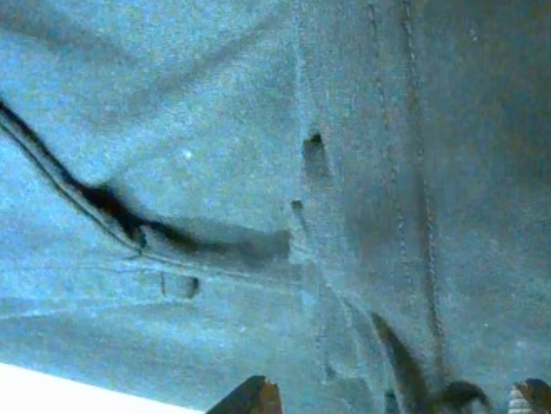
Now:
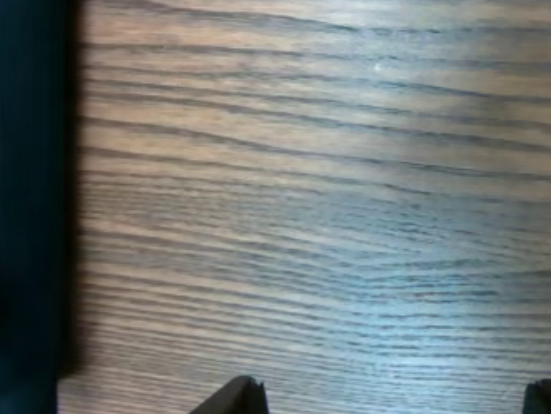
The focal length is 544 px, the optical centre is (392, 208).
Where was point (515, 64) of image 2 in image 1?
out of view
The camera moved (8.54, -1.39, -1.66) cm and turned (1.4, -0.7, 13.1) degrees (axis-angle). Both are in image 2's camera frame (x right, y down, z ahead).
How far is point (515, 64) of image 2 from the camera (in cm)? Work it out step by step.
Match in image 1: out of view, so can't triangulate
Estimated depth ≈ 13.9 cm
